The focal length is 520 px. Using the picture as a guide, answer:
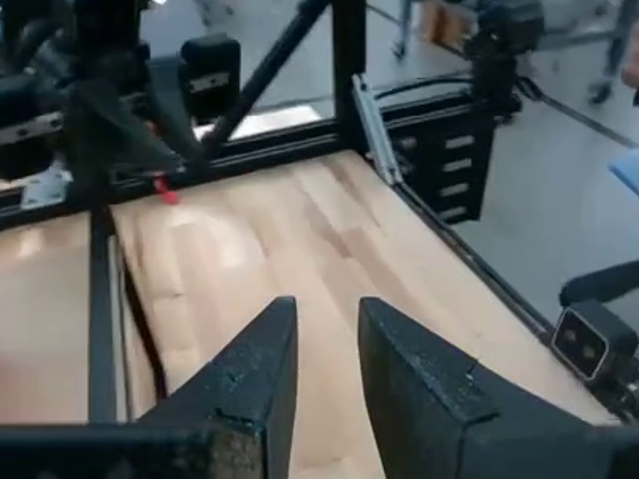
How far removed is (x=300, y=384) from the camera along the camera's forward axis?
420 millimetres

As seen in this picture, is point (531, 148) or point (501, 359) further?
point (531, 148)

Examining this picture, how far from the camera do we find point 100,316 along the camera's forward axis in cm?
23.3

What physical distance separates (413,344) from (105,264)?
22.4 centimetres

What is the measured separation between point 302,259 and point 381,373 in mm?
466

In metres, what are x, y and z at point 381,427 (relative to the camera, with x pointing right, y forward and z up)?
(0.010, 0.088, -0.032)

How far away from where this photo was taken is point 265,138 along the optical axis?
2.448ft

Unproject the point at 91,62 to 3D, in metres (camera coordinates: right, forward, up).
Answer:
(-0.147, 0.318, 0.114)

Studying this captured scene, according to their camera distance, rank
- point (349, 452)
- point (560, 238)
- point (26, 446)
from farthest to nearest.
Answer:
1. point (560, 238)
2. point (349, 452)
3. point (26, 446)

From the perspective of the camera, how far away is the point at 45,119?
0.310 meters

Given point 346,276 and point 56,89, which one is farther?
point 346,276

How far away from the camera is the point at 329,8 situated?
0.654m

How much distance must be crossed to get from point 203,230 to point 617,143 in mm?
2515

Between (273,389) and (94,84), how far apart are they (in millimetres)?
296

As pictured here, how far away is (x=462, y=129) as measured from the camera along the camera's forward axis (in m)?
0.798

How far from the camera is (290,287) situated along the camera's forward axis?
51.6cm

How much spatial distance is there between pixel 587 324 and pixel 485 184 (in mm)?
516

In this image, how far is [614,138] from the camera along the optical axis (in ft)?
8.421

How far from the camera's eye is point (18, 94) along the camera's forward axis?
293mm

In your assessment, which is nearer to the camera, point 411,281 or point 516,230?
point 411,281

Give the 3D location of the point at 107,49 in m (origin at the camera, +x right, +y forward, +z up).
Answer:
(-0.140, 0.325, 0.125)

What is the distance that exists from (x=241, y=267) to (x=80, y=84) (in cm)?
28.0

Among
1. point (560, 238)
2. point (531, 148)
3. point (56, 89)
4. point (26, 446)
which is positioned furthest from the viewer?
point (531, 148)
